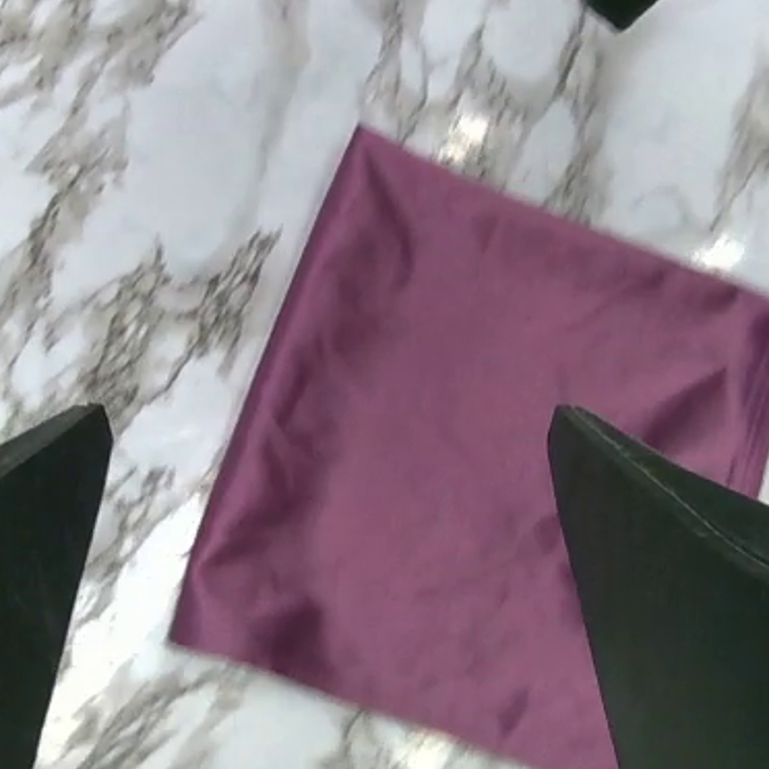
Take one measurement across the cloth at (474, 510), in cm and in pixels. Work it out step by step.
Real size ≈ 24.2 cm
Edges: (393, 714), (587, 230)
Size in pixels = √((587 − 393)² + (714 − 230)²) = 521 px
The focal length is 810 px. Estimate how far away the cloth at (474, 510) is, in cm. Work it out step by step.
Distance = focal length × real size / size in pixels = 810 × 24.2 / 521 = 37.6 cm
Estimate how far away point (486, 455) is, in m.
0.376
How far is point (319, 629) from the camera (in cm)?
35.4
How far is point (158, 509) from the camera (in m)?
0.362
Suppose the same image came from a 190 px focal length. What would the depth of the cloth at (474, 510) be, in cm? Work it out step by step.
Distance = focal length × real size / size in pixels = 190 × 24.2 / 521 = 8.8 cm
